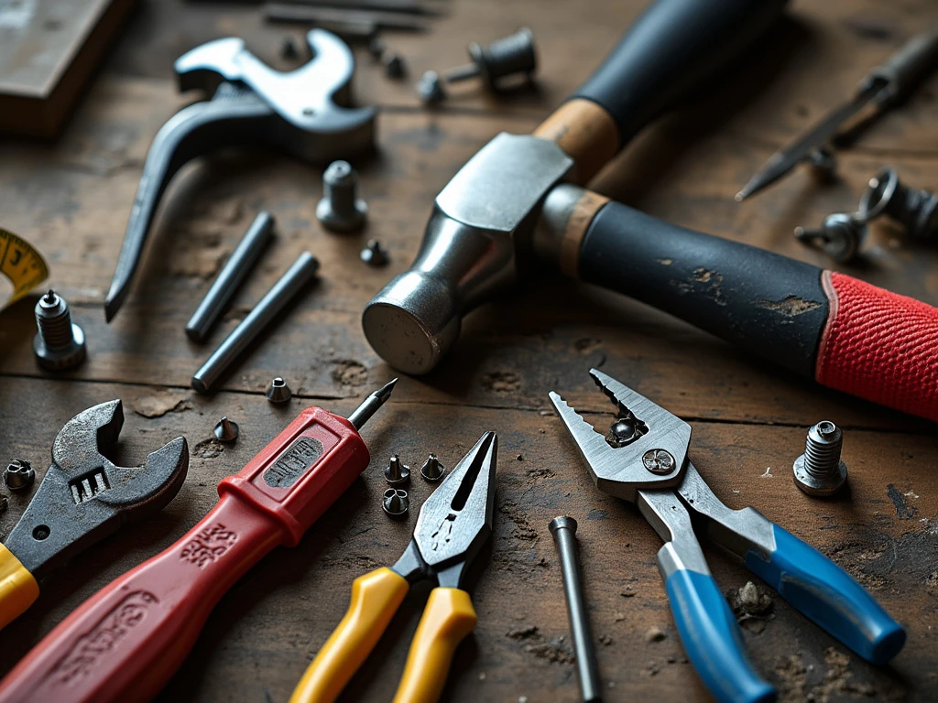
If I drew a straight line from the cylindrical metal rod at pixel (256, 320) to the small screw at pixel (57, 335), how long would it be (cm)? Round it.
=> The direct distance between the cylindrical metal rod at pixel (256, 320) and the small screw at pixel (57, 335) works out to 8 cm.
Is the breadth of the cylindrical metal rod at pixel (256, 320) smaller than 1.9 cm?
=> Yes.
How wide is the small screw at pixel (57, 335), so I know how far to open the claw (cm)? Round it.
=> The small screw at pixel (57, 335) has a width of 2 cm.
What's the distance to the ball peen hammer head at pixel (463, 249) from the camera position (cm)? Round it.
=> The estimated depth of the ball peen hammer head at pixel (463, 249) from the camera is 57 cm.
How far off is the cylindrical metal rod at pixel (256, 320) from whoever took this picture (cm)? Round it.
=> The z-distance from the camera to the cylindrical metal rod at pixel (256, 320) is 58 cm.
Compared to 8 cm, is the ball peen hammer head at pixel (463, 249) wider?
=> No.
